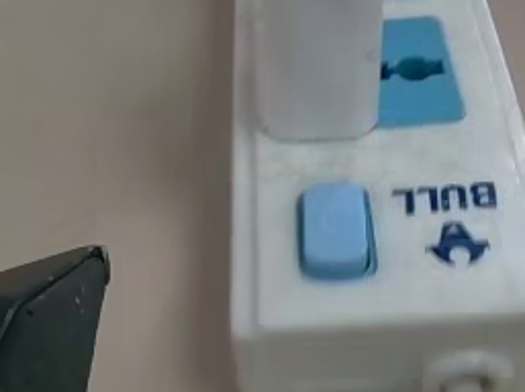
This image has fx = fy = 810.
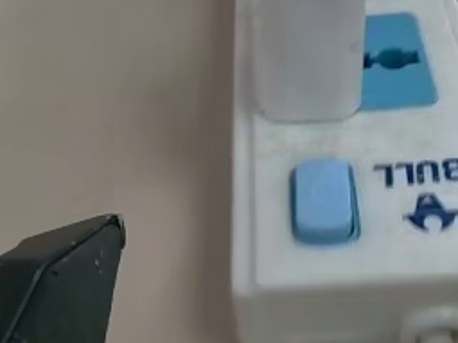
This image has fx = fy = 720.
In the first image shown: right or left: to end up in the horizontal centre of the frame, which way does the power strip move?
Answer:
left
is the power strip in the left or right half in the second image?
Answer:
right
